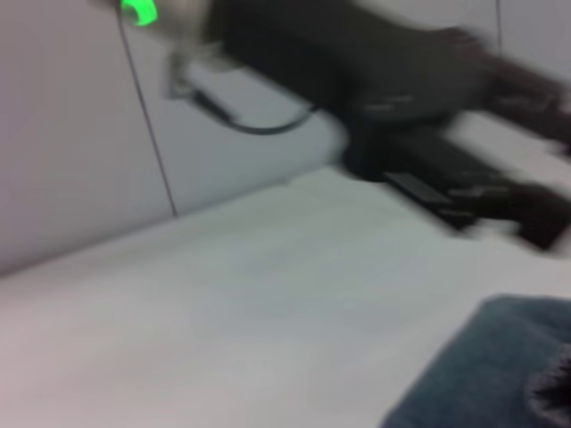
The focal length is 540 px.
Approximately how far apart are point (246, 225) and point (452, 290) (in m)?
0.350

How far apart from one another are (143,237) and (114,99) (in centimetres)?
20.0

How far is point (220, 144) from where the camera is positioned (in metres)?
0.851

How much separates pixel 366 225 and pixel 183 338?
27.7 cm

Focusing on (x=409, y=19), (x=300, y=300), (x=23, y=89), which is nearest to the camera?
(x=300, y=300)

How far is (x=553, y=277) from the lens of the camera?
463 mm

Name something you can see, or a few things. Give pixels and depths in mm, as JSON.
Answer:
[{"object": "shorts", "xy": [490, 366], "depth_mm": 324}]

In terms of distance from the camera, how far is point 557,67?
1078 mm

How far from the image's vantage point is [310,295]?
1.705 ft

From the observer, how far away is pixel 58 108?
2.380ft

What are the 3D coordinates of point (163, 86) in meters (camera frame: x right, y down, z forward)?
(-0.185, -0.187, 0.786)

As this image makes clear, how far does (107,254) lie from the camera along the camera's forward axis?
0.754 m

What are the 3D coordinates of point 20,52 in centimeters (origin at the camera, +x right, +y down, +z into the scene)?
(-34.3, -20.7, 69.0)

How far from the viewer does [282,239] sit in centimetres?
67.7

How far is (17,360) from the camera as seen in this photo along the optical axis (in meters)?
0.514

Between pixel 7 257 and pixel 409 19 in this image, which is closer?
pixel 7 257

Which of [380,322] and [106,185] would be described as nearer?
[380,322]

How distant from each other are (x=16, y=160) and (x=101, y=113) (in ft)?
0.409
